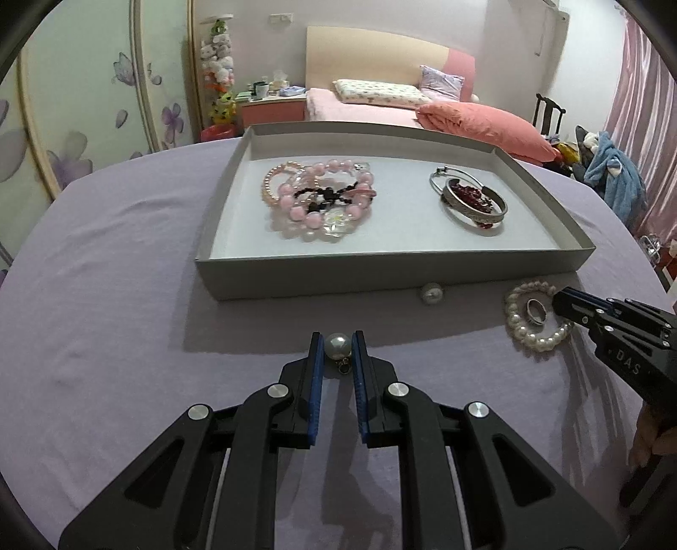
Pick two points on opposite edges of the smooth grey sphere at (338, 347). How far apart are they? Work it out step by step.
Physical size ≈ 1.3 cm
Endpoints: (338, 333), (338, 360)
Apparent size = 360 - 333 = 27 px
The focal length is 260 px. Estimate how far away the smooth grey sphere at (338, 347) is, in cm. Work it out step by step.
Distance = focal length × physical size / apparent size = 260 × 1.3 / 27 = 12.5 cm
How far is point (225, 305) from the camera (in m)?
0.138
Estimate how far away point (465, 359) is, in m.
0.126
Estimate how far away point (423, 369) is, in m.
0.122
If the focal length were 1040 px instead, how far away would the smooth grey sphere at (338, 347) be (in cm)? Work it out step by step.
Distance = focal length × physical size / apparent size = 1040 × 1.3 / 27 = 50.1 cm
